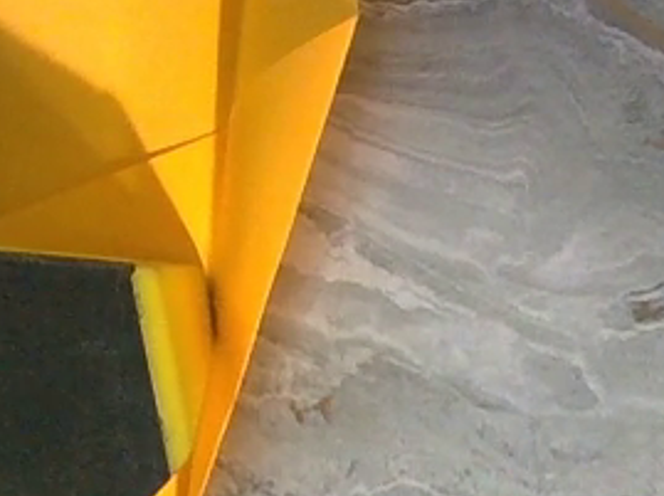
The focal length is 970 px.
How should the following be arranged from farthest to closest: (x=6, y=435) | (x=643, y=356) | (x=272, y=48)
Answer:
(x=272, y=48), (x=6, y=435), (x=643, y=356)

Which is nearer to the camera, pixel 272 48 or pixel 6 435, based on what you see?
pixel 6 435

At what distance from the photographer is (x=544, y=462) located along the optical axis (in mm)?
135

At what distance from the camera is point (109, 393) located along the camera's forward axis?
154mm

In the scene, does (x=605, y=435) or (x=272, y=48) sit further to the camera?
(x=272, y=48)

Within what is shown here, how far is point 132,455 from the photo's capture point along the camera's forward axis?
0.16 m

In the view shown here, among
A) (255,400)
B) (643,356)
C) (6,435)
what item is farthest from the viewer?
(255,400)

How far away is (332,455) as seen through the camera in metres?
0.17

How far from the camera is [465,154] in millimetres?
144

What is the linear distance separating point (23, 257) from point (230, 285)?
0.04m

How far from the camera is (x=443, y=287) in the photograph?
14.8 cm

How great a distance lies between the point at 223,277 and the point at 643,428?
85 mm

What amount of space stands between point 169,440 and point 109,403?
0.044ft

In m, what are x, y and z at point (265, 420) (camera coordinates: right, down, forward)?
(-0.012, 0.032, 0.184)

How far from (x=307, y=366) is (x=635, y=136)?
7.7 cm

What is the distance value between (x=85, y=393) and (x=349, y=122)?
2.31 inches

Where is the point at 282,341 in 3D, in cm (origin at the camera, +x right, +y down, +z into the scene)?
(-0.8, 1.7, 17.9)

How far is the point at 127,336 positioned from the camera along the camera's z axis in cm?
15.5

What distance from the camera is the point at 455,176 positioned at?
0.477ft

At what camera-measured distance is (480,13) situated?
0.459ft

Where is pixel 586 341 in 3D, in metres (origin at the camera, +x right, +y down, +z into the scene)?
(0.034, 0.013, 0.128)

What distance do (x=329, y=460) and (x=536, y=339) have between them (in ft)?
0.17
